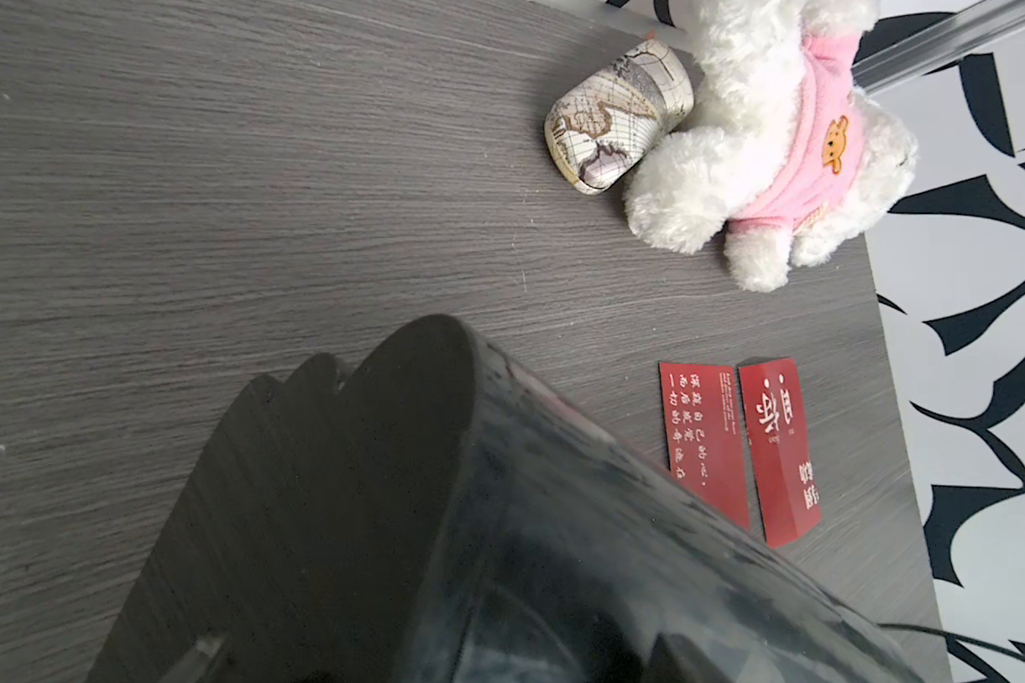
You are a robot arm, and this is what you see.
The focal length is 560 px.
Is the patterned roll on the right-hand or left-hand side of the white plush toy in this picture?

left

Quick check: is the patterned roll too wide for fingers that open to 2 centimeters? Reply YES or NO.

YES

